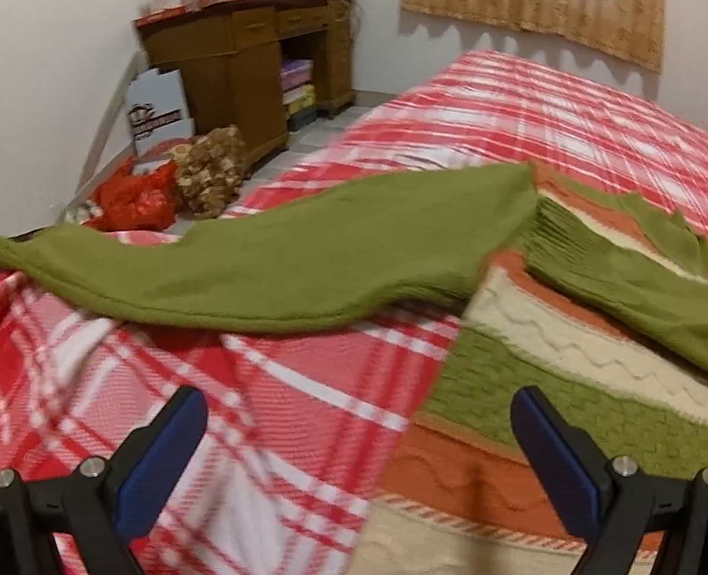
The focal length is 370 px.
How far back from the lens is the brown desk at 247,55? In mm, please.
approximately 1140 mm
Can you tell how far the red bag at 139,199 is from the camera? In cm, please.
approximately 113.0 cm
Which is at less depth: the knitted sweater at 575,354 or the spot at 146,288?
the knitted sweater at 575,354
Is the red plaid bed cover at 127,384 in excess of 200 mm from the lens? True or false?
false
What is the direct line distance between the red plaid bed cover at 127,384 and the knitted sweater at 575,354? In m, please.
approximately 0.219 m
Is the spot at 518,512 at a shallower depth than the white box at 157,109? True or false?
true
